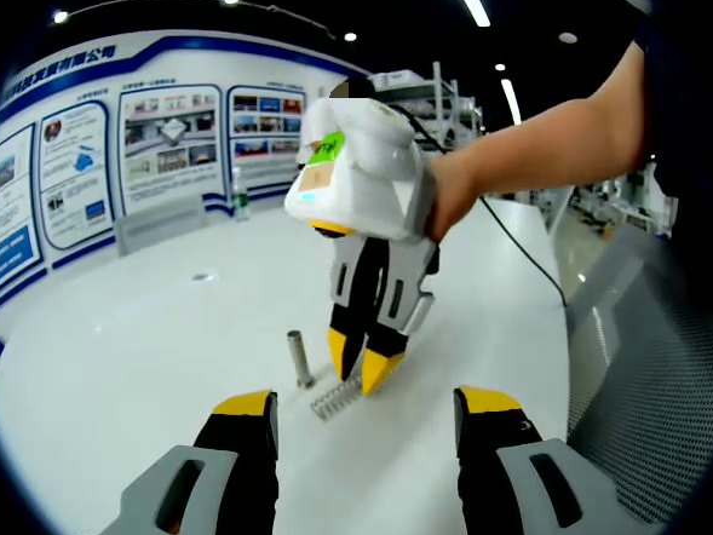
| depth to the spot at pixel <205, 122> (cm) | 162 |
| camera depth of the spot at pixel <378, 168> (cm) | 11 |
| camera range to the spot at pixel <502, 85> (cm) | 337 |
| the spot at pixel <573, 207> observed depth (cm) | 392 |
